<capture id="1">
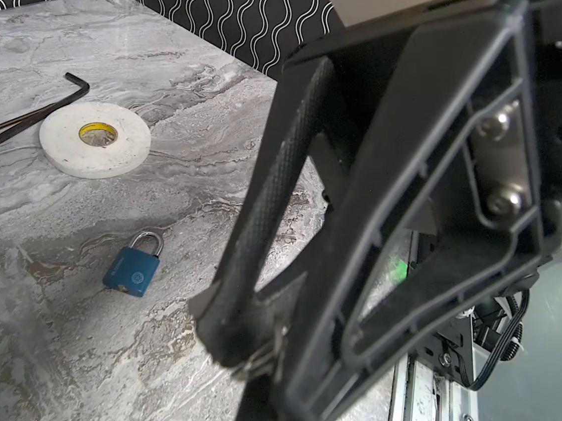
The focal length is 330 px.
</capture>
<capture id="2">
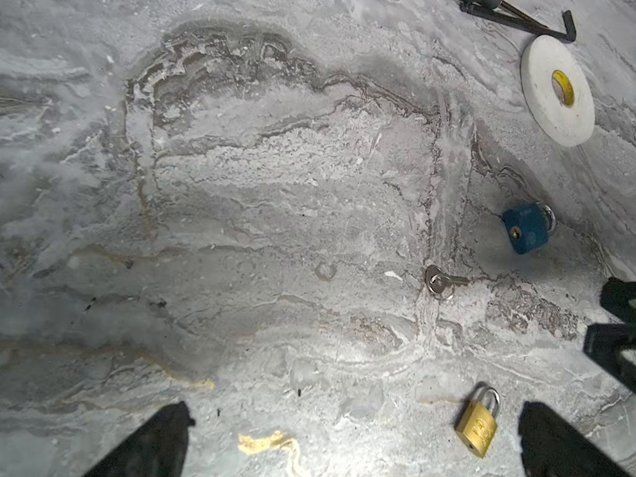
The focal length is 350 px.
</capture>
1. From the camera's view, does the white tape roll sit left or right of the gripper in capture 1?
left
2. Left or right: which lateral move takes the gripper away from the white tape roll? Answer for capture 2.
left
